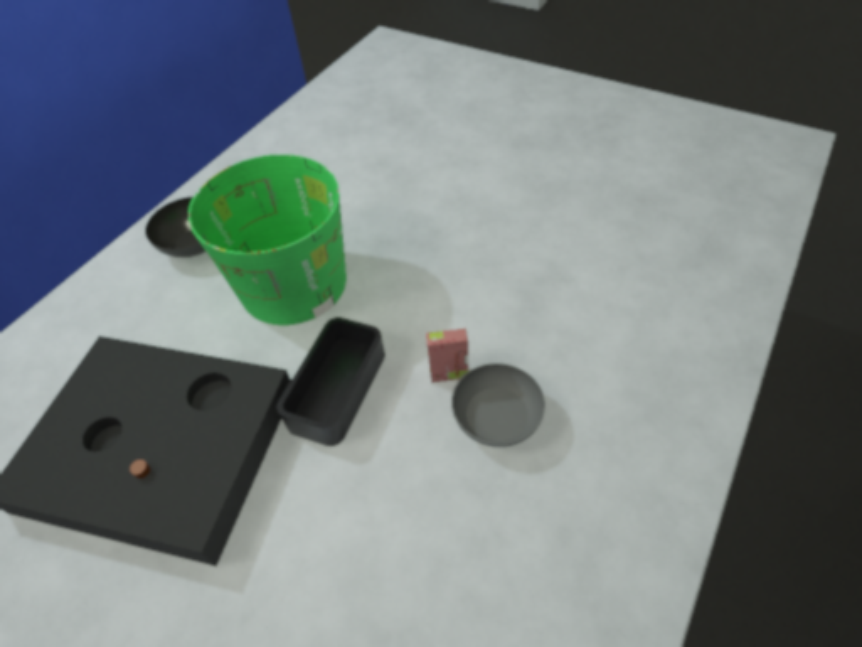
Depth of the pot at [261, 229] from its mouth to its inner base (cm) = 12.4
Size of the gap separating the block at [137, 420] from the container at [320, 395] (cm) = 0.7
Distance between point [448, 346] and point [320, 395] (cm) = 14.7
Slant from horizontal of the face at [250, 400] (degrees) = 0
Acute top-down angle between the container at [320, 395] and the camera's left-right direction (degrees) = 69
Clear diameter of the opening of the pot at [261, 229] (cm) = 15.4
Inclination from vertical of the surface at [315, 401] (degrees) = 90
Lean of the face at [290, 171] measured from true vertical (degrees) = 6
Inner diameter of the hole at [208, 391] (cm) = 4.4
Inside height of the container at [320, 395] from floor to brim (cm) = 3.2
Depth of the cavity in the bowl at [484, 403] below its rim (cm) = 2.4
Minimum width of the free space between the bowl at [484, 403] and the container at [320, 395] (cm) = 9.1
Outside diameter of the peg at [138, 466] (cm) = 1.4
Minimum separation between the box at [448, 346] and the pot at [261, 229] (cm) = 14.0
